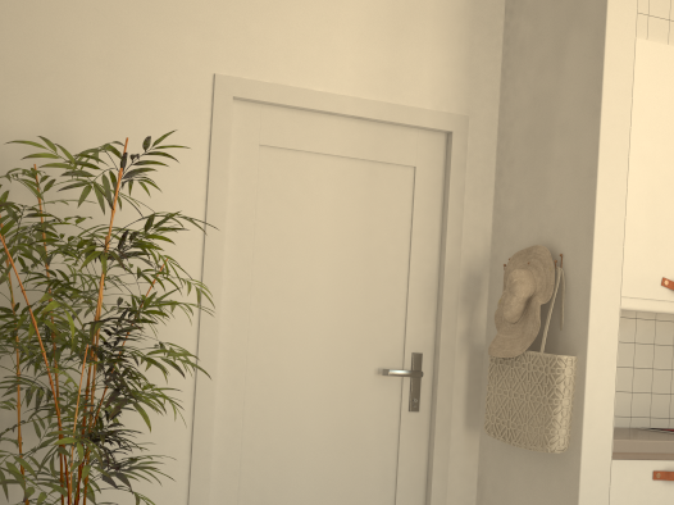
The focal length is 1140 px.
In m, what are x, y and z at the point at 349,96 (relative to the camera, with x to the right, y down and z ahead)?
(0.04, -0.53, 3.93)

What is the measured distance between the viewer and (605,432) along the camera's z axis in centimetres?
357

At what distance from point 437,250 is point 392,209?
0.74ft

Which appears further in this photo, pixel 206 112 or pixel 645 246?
pixel 645 246

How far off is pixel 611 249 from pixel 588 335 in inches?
11.3

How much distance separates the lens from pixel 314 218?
3898 millimetres

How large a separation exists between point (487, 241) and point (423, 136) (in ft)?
1.46

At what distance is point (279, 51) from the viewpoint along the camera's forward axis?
12.6 feet

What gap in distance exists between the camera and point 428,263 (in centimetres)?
406

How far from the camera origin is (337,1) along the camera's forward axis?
3.94m

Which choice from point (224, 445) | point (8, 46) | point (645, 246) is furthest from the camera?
point (645, 246)

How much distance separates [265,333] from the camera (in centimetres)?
380

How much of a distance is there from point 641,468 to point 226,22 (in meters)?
2.00

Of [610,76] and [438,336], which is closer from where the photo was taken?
[610,76]

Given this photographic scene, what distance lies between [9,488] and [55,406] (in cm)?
55

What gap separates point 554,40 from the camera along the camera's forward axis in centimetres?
390

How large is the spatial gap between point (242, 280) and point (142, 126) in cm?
59

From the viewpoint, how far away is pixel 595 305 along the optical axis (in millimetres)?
3576

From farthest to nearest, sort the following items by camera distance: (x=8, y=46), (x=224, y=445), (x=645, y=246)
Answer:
(x=645, y=246)
(x=224, y=445)
(x=8, y=46)

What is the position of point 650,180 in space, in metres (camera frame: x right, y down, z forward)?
(1.11, -0.26, 4.04)

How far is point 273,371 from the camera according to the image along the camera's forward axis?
3.81 metres

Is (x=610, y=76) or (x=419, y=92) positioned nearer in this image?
(x=610, y=76)

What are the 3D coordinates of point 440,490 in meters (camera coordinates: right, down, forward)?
(0.37, 0.85, 3.99)
